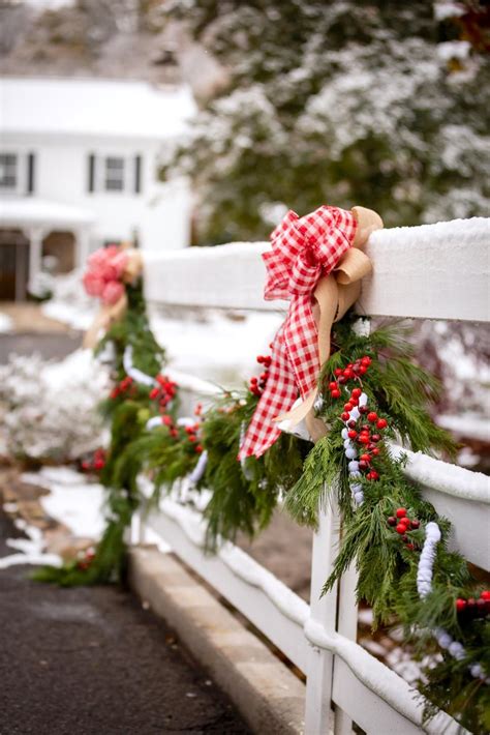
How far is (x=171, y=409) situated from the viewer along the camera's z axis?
412 centimetres

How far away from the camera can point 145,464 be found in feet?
13.8

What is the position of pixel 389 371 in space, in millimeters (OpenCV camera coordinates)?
(372, 9, 2434)

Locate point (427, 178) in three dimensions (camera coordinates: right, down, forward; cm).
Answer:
(235, -243, 1213)

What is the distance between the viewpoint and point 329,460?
225 centimetres

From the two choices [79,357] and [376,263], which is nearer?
[376,263]

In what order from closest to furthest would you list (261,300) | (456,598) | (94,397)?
(456,598) < (261,300) < (94,397)

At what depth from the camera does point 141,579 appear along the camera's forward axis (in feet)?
15.0

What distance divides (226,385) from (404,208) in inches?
373

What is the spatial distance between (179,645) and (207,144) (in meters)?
10.8

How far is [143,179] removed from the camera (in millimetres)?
31375

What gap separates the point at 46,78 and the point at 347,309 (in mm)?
34595

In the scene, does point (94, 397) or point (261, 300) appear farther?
point (94, 397)

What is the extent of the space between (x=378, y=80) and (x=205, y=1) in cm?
250

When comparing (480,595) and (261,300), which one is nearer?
(480,595)

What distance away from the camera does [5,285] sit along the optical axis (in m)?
31.5

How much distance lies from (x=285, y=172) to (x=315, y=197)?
2.18 ft

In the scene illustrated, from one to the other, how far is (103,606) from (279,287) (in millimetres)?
2416

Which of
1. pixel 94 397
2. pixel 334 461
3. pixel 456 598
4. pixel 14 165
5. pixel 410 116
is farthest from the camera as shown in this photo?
pixel 14 165

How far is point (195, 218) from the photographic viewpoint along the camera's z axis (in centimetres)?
3391

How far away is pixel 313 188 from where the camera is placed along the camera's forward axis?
12.9 m

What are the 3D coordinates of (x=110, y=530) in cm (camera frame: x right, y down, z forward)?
(-68, 82, 473)

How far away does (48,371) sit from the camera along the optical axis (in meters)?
12.3
